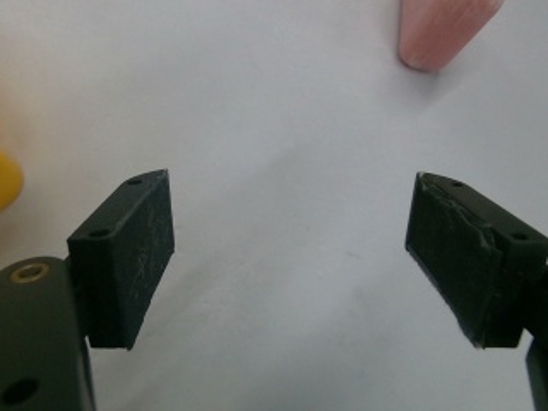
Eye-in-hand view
Give me the range from the camera to the surface at (x=197, y=336).
The estimated depth of the surface at (x=197, y=336) from the camera is 14 cm.
From the camera, how far is the surface at (x=449, y=26)?
In this image, the depth of the surface at (x=449, y=26) is roughly 18 cm.
Say whether the surface at (x=363, y=257) is located less than 10 cm from the camera that shot this. (Y/N)
N.
Let me know the depth of the surface at (x=276, y=29).
The distance from the camera to the surface at (x=276, y=29) comes out to 21 cm.
How far away does the surface at (x=160, y=21) sit from the point where this was shot?
The surface at (x=160, y=21) has a depth from the camera of 19 cm.
Please tell me the depth of the surface at (x=377, y=60) as seen from the camera.
Along the camera's viewing axis, the surface at (x=377, y=60) is 21 cm out.
Give me the depth of the surface at (x=463, y=149).
Relative to the camera, the surface at (x=463, y=149) sits at a depth of 20 cm.
